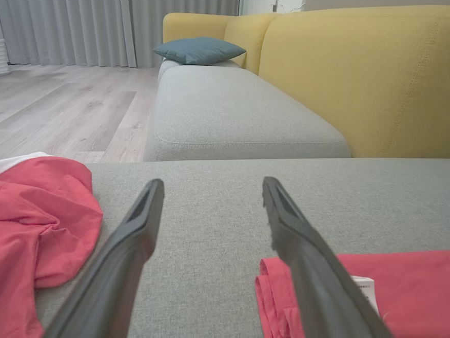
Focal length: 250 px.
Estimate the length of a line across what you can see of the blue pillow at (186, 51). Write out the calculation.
Real size: about 65.9 cm
Opposite edges: (153, 51), (245, 51)
Size in pixels = 245 - 153 = 92 px
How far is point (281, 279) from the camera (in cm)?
22.1
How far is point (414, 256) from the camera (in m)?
0.252
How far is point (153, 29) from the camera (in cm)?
334.4
